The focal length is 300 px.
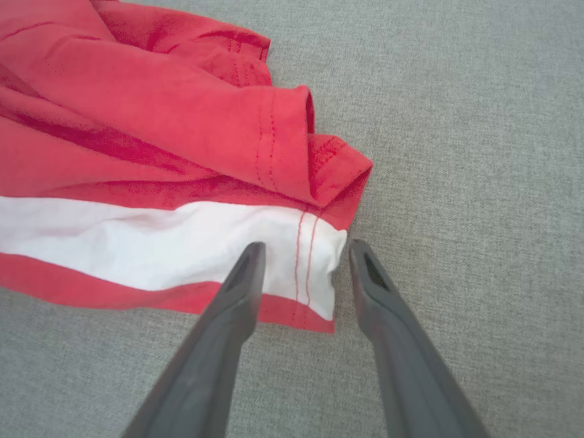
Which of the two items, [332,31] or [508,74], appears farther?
[332,31]

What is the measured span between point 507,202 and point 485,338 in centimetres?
6.2

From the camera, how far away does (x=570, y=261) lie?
0.113 m

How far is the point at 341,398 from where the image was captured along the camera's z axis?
0.111m

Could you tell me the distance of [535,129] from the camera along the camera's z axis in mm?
140

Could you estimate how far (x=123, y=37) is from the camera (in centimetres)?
16.1

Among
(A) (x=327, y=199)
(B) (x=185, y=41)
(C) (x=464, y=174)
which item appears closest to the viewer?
(A) (x=327, y=199)

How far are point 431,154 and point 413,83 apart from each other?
0.048 m

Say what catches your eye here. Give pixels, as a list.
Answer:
- hem (317, 267)

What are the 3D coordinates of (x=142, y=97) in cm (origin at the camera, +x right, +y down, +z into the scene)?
(-6.0, -4.9, 12.8)

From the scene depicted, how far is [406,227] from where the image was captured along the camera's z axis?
13.1 centimetres

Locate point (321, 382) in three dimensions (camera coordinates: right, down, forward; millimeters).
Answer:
(12, 66, 115)

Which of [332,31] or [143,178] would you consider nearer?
[143,178]

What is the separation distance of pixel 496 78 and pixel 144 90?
0.176 metres

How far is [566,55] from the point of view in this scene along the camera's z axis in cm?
15.8

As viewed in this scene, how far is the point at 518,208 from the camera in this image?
12.6 centimetres

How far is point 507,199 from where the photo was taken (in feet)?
0.420
